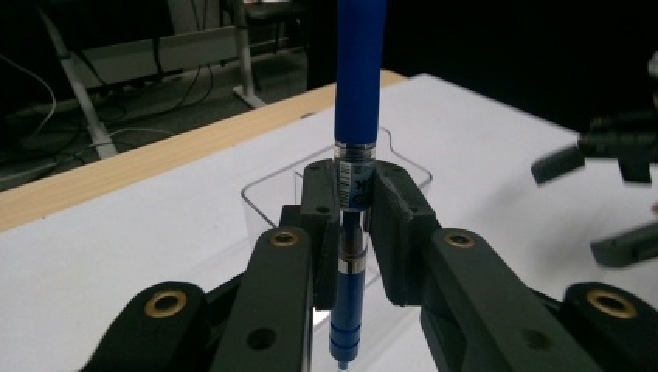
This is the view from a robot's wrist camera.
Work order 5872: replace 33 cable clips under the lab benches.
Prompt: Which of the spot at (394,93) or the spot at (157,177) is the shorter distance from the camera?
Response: The spot at (157,177)

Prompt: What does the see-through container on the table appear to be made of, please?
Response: It appears to be made of clear plastic.

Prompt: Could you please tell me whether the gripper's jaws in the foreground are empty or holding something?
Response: Holding something

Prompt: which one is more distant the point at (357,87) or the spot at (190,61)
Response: The spot at (190,61)

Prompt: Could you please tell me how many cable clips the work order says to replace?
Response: The work order says to replace 33 cable clips.

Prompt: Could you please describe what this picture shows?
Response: A black robotic gripper holds a blue pen upright above a white table with a clear container on it, while part of another black gripper is visible at the right.

